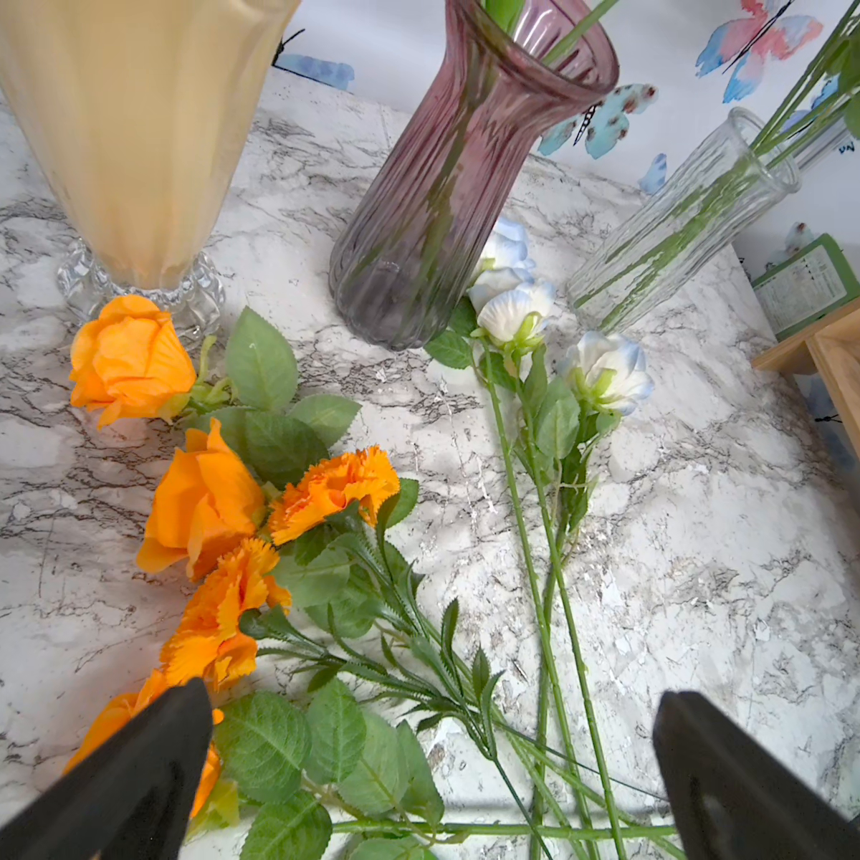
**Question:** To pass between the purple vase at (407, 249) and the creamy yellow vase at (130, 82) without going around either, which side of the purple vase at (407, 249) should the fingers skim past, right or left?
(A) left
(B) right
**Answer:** A

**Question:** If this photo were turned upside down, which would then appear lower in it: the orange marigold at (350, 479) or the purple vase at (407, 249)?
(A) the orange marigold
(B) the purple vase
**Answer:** B

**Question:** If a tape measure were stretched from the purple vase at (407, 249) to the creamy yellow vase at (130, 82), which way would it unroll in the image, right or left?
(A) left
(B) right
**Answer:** A

